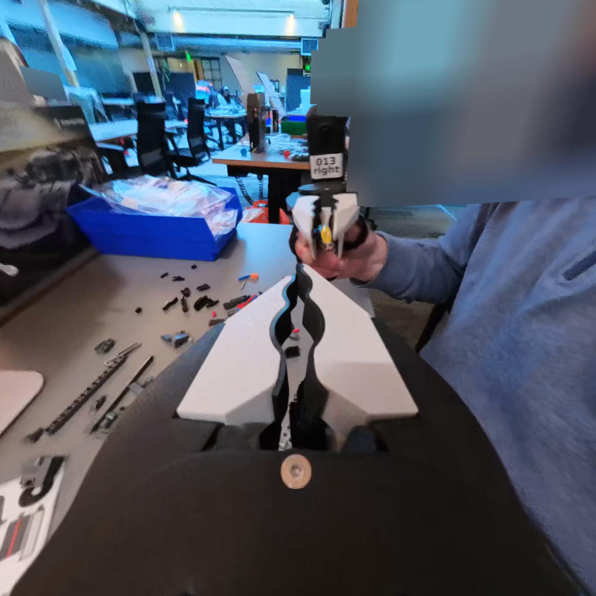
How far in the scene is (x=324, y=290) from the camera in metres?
0.112

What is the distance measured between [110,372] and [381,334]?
361mm

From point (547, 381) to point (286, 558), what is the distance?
27.4cm

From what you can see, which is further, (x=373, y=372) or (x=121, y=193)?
(x=121, y=193)

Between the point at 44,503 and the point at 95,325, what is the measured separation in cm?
23.8

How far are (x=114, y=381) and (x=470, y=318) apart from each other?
17.58 inches

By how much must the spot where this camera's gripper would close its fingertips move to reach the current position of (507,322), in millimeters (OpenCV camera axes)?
(217, 41, 108)

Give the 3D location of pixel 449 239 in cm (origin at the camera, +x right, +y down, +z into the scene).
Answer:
(26.1, -10.1, 43.1)

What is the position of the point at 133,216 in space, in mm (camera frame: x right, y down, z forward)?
(-316, -156, 480)

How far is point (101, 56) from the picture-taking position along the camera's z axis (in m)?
4.788

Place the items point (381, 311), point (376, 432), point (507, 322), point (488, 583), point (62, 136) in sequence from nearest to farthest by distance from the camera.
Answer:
point (488, 583) → point (376, 432) → point (507, 322) → point (62, 136) → point (381, 311)

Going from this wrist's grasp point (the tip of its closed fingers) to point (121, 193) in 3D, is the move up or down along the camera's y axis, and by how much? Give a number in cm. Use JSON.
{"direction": "up", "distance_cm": 20.7}

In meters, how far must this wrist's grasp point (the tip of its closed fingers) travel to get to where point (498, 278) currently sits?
0.256

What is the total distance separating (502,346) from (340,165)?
0.272 meters

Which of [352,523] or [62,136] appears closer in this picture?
[352,523]

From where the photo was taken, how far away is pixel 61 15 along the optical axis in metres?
4.349

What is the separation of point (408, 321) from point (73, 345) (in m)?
1.530

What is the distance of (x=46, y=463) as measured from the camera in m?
0.231

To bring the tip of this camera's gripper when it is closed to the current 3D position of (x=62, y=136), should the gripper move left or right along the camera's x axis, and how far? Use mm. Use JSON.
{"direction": "left", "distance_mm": 476}

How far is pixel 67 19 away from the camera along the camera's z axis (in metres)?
4.408

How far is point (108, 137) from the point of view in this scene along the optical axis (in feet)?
6.911

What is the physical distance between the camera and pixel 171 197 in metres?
0.537

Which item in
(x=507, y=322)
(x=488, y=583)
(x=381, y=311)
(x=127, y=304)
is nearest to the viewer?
(x=488, y=583)

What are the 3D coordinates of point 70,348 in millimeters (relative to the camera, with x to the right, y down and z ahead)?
(-321, 71, 352)

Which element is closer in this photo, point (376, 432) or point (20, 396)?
point (376, 432)

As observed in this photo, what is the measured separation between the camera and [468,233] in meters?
0.391

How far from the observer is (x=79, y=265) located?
520 mm
